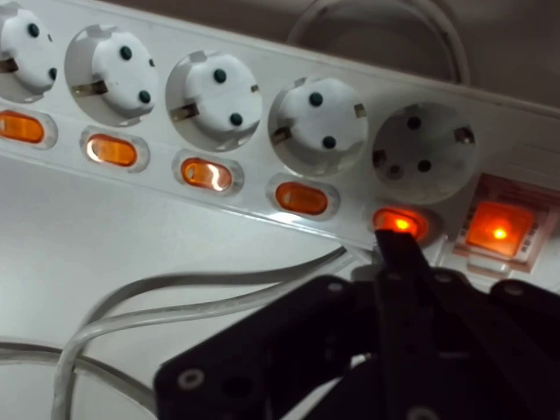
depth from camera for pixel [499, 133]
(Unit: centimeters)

The depth is 15.4 cm.

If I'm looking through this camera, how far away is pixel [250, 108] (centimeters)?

It's about 18.6 cm away.

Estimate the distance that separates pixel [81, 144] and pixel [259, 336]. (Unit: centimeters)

13.7 cm

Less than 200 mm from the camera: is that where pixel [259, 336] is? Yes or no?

Yes

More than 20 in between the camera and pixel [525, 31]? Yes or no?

No

